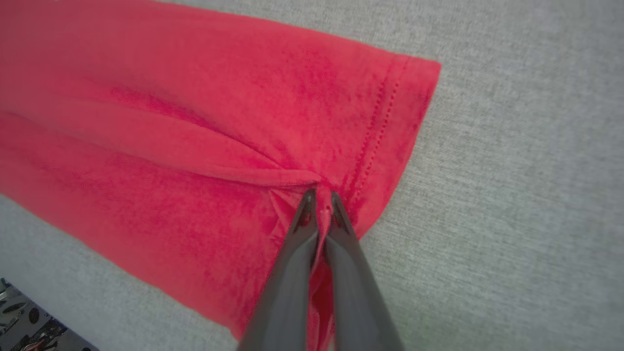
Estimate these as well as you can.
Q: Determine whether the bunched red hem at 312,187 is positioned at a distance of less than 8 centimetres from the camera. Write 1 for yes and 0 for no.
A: 0
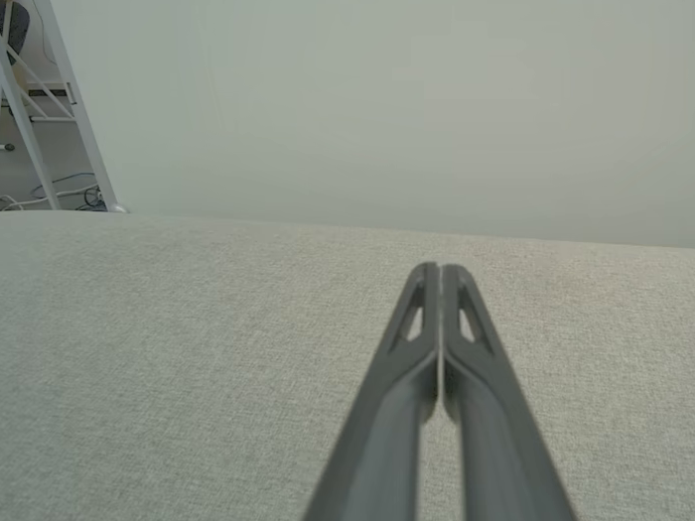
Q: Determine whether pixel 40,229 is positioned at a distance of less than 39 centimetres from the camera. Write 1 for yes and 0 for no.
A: 0
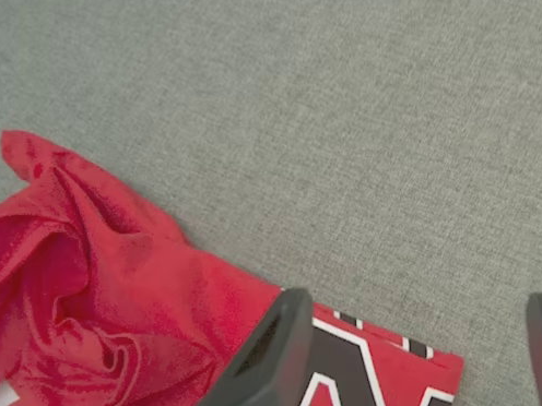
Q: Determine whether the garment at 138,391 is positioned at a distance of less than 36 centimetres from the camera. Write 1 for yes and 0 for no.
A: 1
